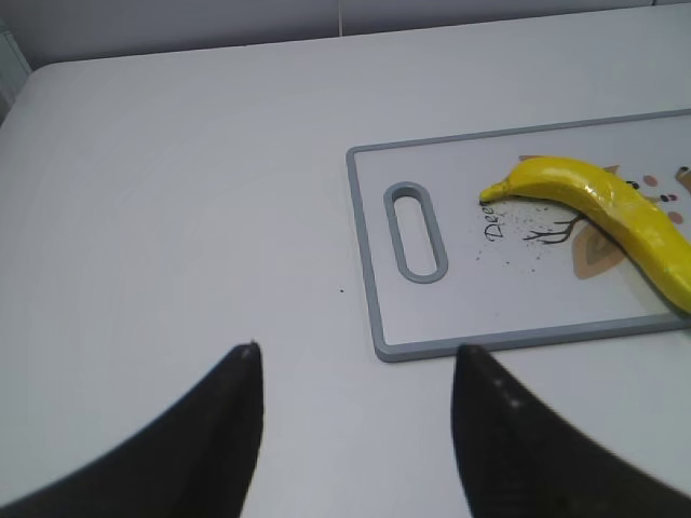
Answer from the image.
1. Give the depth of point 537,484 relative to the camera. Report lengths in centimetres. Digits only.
7.2
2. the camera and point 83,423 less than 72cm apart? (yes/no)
yes
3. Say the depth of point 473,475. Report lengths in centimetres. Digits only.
10.4
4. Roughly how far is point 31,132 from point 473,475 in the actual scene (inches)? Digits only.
24.3
